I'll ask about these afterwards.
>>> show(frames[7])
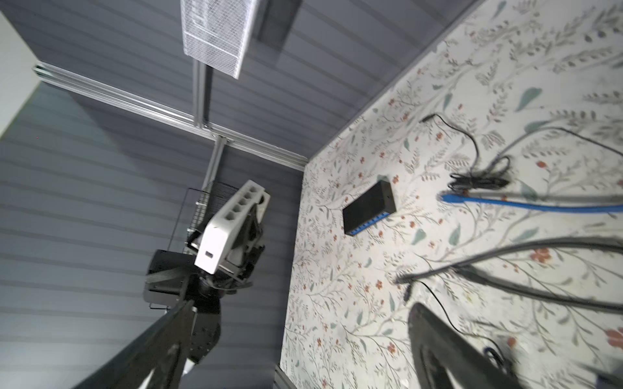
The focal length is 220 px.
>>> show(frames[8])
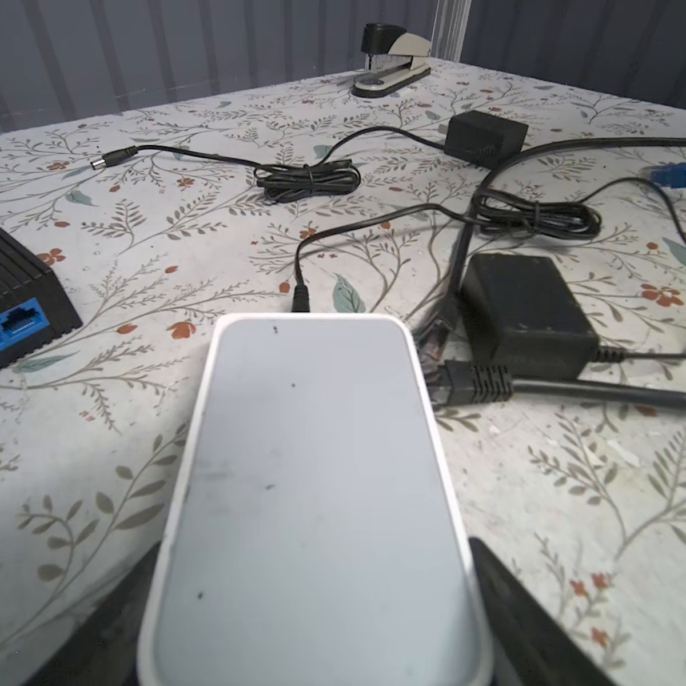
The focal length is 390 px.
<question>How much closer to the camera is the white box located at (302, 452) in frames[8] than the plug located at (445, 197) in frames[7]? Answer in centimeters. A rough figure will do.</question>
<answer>23</answer>
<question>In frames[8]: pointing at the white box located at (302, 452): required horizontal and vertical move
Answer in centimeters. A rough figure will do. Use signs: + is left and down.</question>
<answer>[0, -2]</answer>
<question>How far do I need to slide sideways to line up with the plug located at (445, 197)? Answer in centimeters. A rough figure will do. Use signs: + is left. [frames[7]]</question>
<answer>-23</answer>
